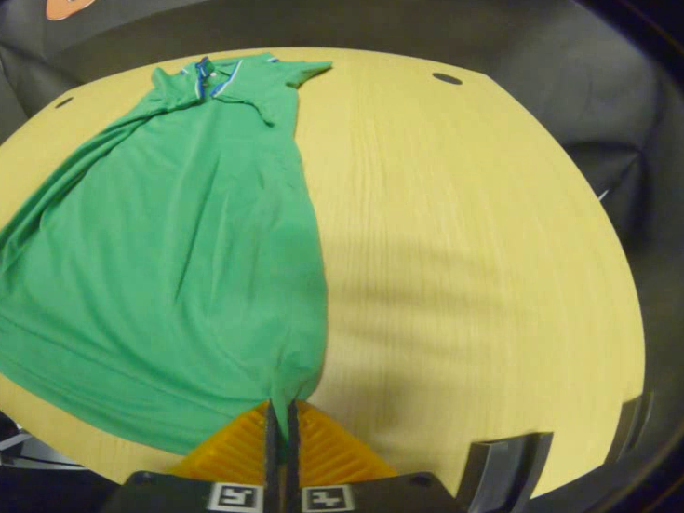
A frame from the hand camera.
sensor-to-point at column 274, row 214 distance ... 19.6 cm
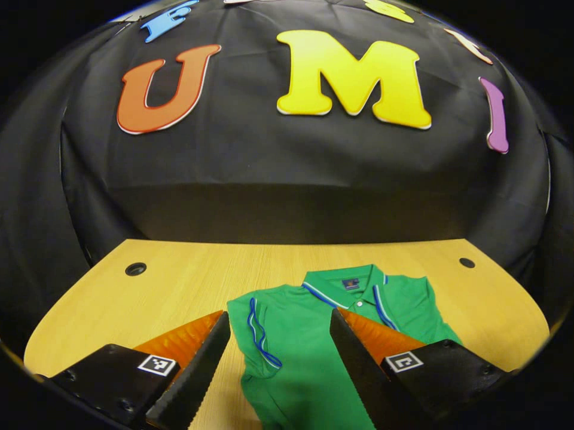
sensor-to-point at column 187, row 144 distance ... 33.2 cm
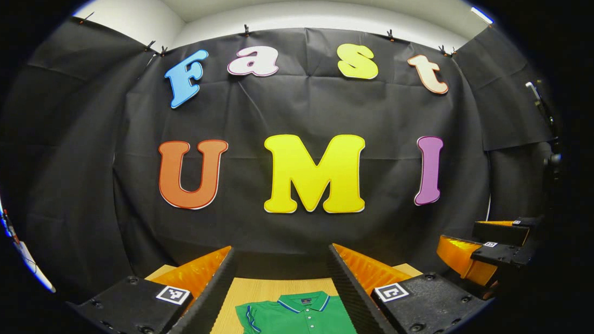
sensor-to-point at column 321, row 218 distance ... 54.8 cm
